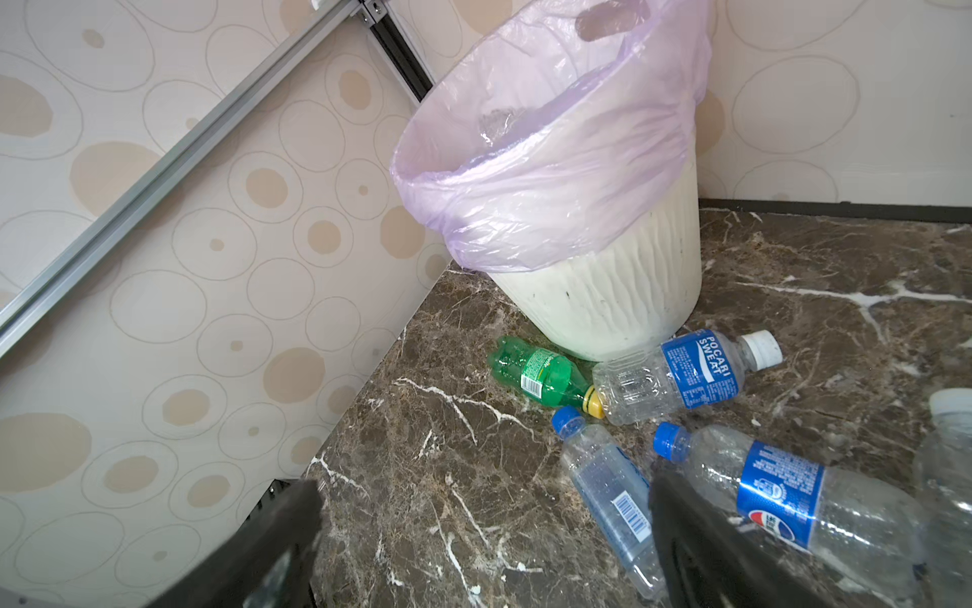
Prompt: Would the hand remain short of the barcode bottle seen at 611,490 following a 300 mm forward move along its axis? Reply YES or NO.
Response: NO

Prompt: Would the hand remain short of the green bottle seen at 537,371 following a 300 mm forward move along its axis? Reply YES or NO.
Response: NO

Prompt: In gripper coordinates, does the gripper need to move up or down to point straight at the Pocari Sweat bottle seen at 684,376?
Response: down

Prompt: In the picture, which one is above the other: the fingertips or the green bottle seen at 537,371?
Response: the green bottle seen at 537,371

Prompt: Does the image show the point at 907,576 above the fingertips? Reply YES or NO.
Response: NO

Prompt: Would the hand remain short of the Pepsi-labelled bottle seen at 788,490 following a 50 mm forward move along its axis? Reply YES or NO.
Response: YES

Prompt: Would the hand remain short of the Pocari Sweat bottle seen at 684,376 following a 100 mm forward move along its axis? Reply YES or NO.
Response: YES

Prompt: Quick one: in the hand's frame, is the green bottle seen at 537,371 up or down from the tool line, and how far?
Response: down: 161 mm

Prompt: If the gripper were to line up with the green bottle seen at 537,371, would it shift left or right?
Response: right

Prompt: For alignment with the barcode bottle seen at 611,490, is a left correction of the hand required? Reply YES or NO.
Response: NO

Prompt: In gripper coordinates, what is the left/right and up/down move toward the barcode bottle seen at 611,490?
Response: right: 112 mm; down: 185 mm

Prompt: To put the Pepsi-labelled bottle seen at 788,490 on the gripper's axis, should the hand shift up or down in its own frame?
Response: down

